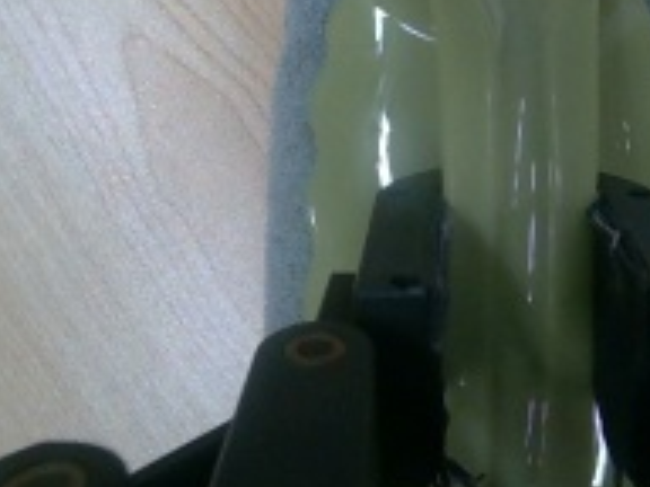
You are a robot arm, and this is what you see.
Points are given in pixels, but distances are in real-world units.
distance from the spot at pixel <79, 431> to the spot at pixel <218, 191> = 0.06m
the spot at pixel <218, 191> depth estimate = 0.16m
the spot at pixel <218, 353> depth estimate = 0.16m
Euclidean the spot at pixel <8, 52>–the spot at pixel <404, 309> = 0.12m
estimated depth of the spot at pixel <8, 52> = 0.16m
